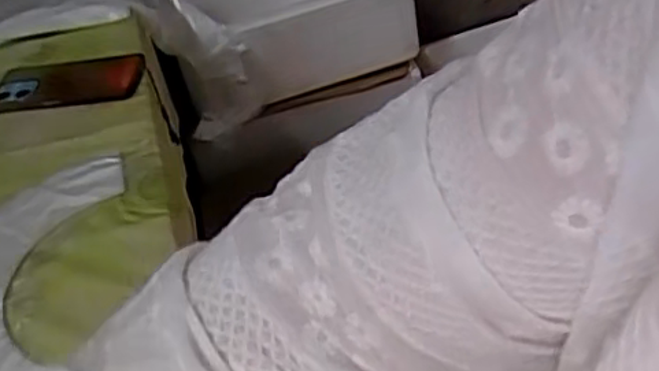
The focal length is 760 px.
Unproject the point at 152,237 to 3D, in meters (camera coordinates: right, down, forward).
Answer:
(-0.143, 0.042, 0.607)

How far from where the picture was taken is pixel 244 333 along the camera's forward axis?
0.308 meters

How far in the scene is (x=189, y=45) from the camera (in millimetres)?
1069

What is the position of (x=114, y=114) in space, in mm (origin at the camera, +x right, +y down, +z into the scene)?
(-216, -71, 750)

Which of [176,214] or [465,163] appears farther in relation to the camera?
[176,214]

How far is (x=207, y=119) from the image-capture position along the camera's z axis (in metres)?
1.160

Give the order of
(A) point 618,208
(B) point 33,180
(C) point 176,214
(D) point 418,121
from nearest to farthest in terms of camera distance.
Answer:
(A) point 618,208 < (D) point 418,121 < (C) point 176,214 < (B) point 33,180

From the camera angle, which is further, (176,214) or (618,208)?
(176,214)

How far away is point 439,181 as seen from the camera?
26.7 cm

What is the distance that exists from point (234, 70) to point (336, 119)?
0.197 meters

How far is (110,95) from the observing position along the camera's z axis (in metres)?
0.777

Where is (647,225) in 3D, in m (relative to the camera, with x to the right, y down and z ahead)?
(0.096, 0.012, 0.235)

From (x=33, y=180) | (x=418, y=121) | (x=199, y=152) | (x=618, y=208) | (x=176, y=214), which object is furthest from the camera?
(x=199, y=152)

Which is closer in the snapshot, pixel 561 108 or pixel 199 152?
pixel 561 108

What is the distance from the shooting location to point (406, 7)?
48.31 inches

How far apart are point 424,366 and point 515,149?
10.0cm

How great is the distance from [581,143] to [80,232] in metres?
0.478

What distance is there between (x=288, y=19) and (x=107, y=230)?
631 mm

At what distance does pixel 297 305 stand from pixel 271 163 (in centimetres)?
93.3

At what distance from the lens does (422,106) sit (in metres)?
0.297

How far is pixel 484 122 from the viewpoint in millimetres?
263

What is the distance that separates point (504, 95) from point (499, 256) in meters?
0.054

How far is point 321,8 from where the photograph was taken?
117.4 centimetres
